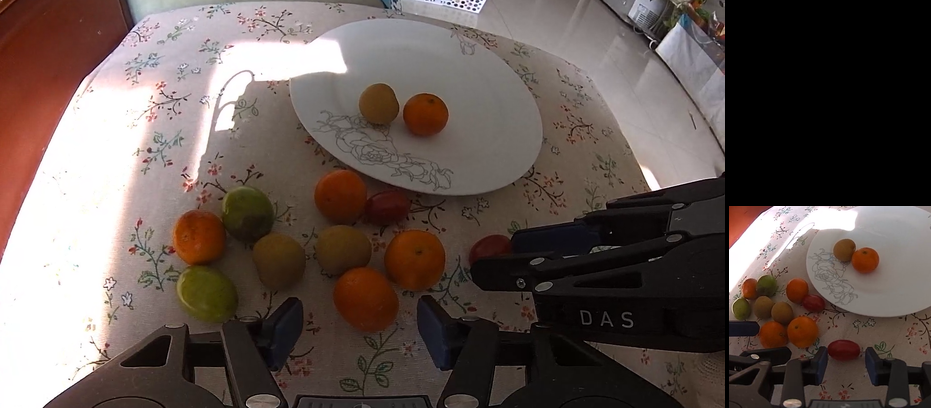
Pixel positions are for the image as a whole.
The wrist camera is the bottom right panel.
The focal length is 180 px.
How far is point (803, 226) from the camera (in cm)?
29.5
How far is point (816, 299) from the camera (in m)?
0.198
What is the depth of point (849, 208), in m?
0.289
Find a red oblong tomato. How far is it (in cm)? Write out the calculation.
Pixel: (843, 350)
Edge pixels: (844, 339), (844, 361)
Span in pixels = 361 - 339 = 22 px
Physical span ≈ 2.1 cm
Distance = focal length × physical span / span in pixels = 180 × 2.1 / 22 = 17.2 cm
